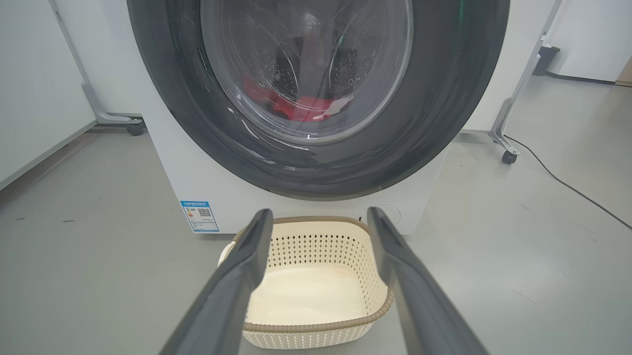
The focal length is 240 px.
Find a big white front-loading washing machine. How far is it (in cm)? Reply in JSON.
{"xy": [310, 95], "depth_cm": 41.6}
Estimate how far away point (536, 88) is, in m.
1.870
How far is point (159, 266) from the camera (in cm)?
55.4
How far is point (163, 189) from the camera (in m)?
0.766
